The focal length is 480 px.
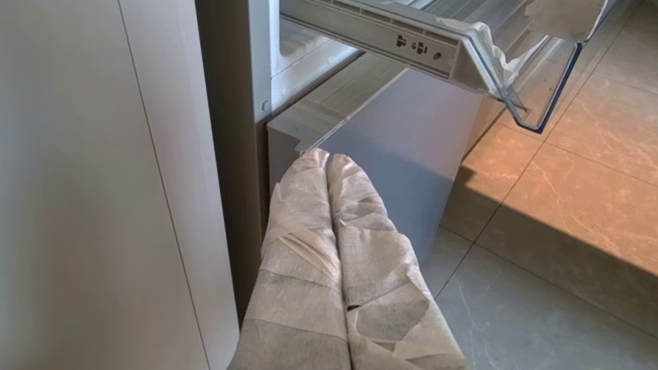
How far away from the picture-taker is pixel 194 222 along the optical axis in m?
0.49

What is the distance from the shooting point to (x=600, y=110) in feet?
6.28

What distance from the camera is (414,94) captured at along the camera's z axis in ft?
2.08

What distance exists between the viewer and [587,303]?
1302 millimetres

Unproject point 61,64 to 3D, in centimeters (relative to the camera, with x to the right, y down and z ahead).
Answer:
(-16.7, -7.6, 28.9)

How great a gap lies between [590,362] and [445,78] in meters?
1.05

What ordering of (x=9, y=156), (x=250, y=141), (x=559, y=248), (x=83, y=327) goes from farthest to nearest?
(x=559, y=248) → (x=250, y=141) → (x=83, y=327) → (x=9, y=156)

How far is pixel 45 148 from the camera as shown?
0.30 meters

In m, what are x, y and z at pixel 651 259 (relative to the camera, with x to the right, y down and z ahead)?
(0.887, 0.207, 1.426)

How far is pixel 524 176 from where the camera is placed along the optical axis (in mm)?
1621

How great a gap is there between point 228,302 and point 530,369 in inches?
33.05

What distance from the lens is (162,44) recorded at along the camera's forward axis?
1.156 feet

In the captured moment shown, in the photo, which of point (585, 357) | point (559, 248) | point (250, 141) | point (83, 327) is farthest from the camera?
point (559, 248)

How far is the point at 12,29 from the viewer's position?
10.06 inches

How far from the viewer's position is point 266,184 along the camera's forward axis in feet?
1.75

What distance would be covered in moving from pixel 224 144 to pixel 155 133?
12.0 centimetres

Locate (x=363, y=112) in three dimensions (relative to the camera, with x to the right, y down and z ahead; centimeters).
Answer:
(3.4, -7.6, 51.7)

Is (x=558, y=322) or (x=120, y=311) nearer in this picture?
(x=120, y=311)

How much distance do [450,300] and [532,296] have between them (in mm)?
221

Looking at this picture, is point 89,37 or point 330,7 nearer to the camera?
point 89,37

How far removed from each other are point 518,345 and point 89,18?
3.917 feet

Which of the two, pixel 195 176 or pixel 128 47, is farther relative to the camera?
pixel 195 176

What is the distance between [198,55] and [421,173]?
0.53 m
